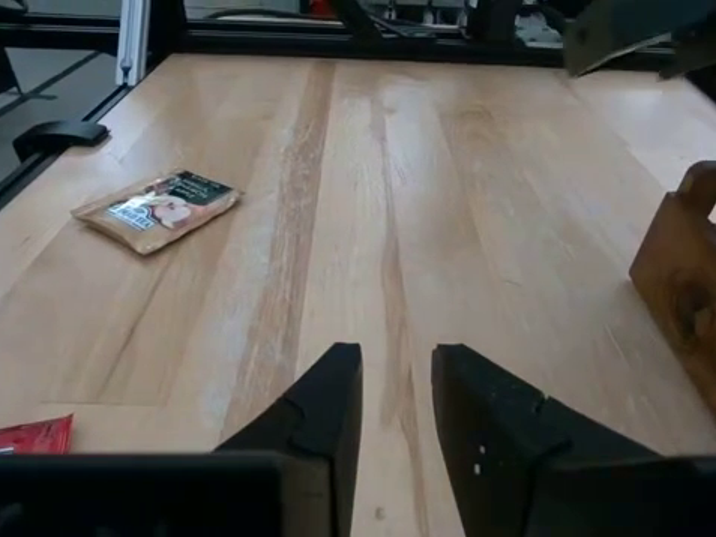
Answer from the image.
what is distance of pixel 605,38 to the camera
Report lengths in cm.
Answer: 15.8
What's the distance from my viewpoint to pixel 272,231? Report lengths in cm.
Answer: 27.2
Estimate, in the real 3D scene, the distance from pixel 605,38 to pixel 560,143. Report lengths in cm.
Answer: 23.7
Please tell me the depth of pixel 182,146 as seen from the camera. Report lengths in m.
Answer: 0.352
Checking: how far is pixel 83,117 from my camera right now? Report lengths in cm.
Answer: 38.8
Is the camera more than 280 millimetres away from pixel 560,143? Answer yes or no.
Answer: Yes.
